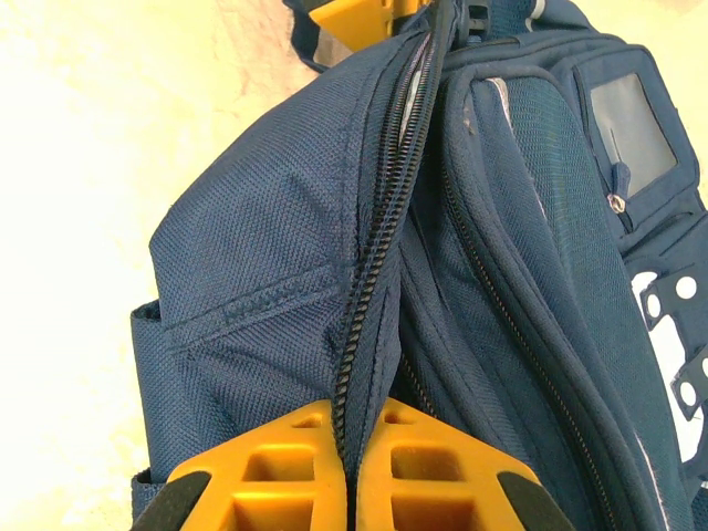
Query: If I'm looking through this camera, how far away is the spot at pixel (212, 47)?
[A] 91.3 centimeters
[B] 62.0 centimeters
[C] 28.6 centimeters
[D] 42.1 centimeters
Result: C
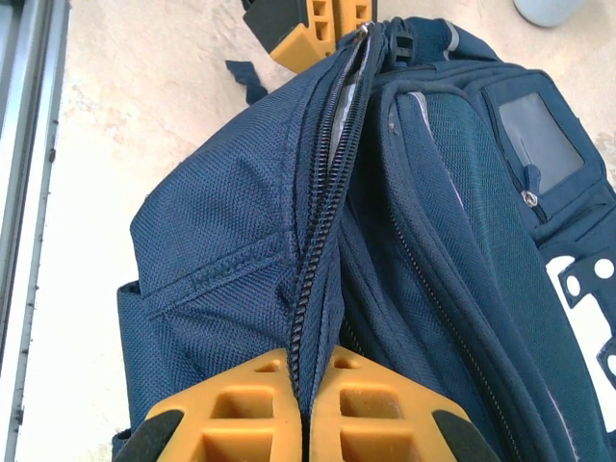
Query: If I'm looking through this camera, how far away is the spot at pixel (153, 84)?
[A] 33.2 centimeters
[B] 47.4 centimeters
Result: A
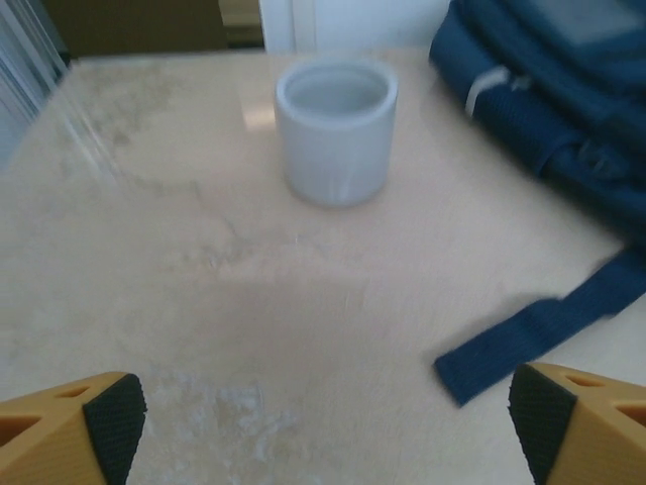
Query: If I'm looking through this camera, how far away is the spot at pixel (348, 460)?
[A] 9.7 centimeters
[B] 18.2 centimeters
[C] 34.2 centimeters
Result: B
